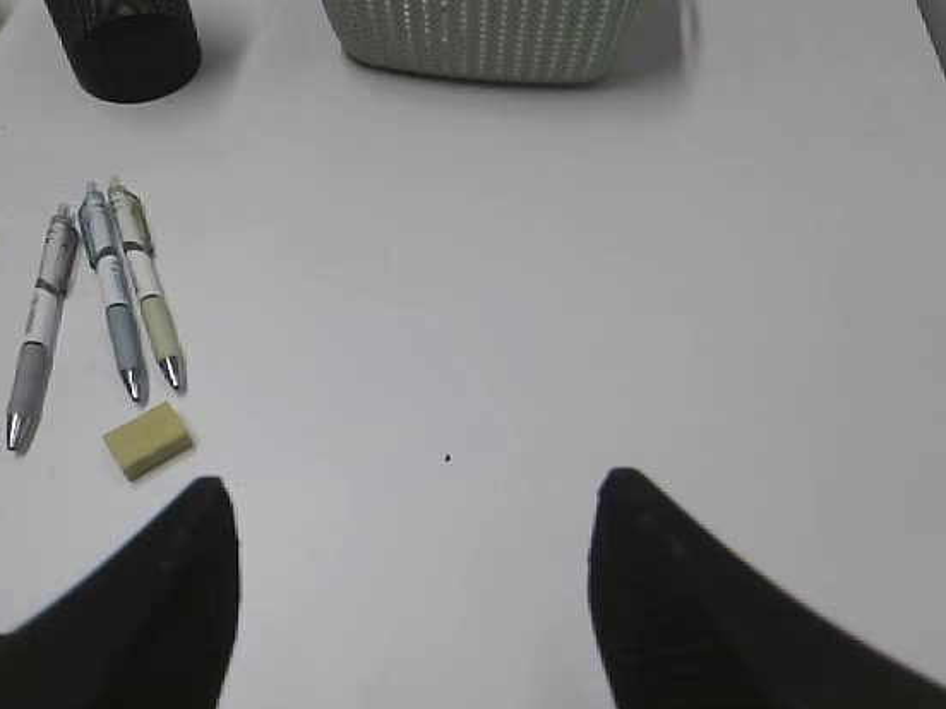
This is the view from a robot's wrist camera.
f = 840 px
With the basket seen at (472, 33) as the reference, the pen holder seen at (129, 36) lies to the left in the picture.
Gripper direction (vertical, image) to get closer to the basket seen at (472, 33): up.
